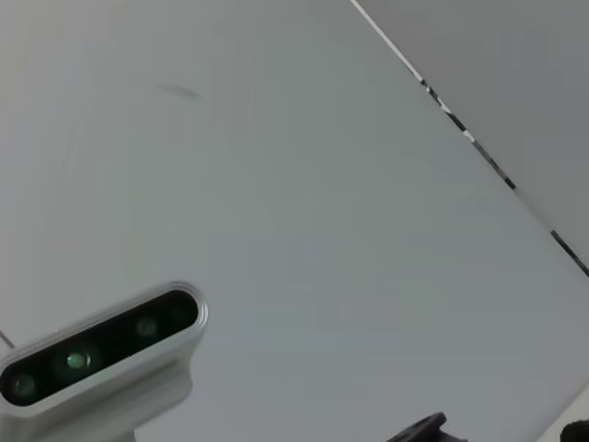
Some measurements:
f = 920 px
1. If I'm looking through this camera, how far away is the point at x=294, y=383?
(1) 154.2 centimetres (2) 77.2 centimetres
(2) 77.2 centimetres
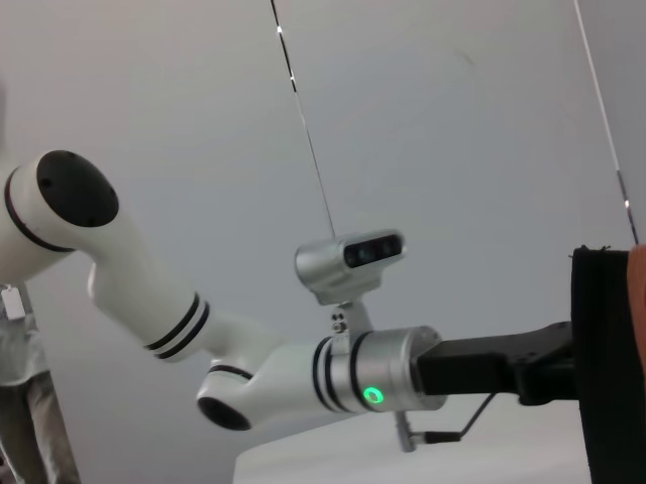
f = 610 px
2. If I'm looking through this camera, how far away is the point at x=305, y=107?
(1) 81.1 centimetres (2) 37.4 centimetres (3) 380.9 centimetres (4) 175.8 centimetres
(1) 81.1 centimetres
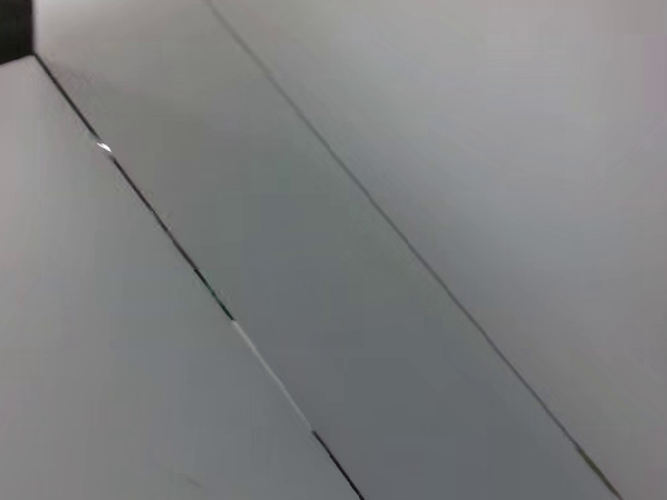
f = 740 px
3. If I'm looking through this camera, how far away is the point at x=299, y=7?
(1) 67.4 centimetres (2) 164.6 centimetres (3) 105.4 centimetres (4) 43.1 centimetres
(1) 67.4 centimetres
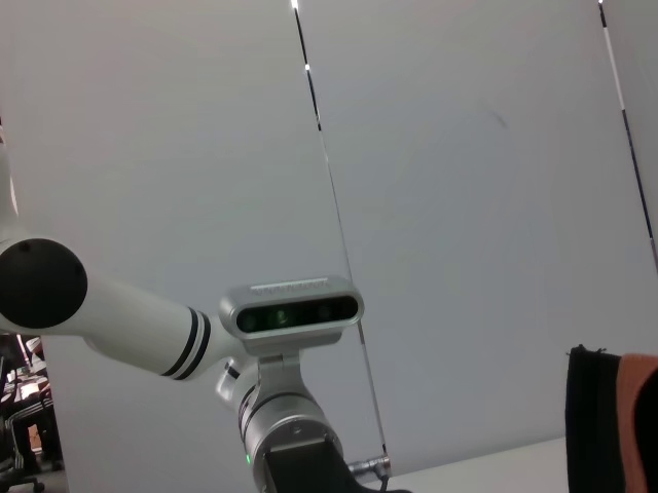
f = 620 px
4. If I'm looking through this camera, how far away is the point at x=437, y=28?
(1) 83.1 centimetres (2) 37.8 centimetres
(1) 83.1 centimetres
